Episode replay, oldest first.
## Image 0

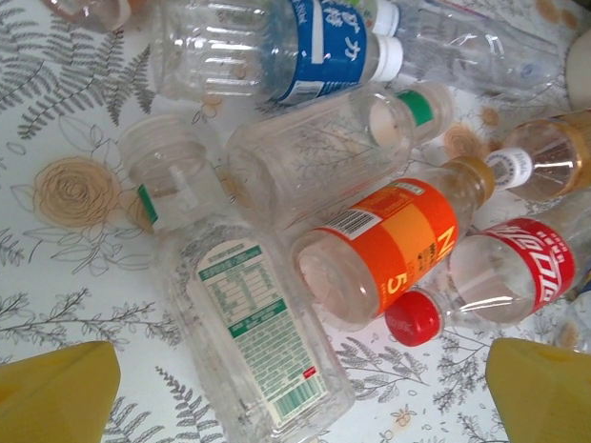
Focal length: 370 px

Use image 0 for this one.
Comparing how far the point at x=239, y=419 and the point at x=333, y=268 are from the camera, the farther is the point at x=333, y=268.
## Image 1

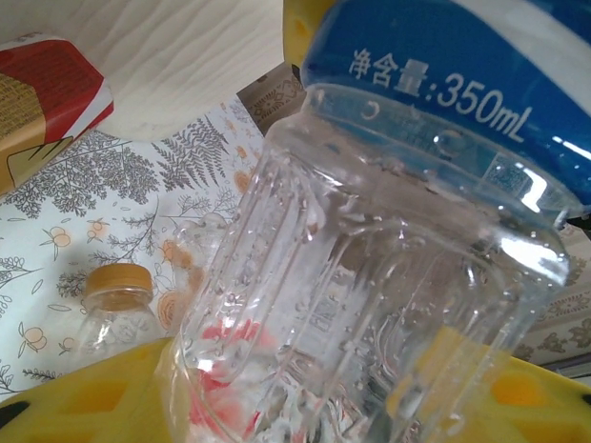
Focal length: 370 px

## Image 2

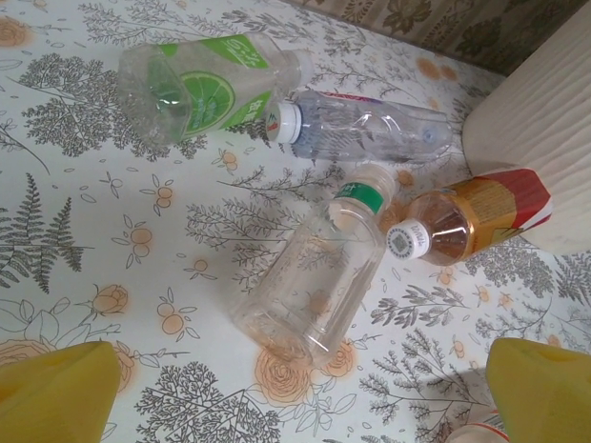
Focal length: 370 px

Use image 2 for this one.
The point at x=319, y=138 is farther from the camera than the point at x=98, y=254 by 7.1 centimetres.
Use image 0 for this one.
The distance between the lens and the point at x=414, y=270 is 19.6 centimetres.
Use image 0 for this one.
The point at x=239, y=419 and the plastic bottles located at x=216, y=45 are 17.4 centimetres apart.
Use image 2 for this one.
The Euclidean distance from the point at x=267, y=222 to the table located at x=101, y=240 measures 11.5 centimetres.
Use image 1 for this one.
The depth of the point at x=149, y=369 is 8.0 centimetres.
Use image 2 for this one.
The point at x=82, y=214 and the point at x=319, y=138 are 17.8 centimetres apart.
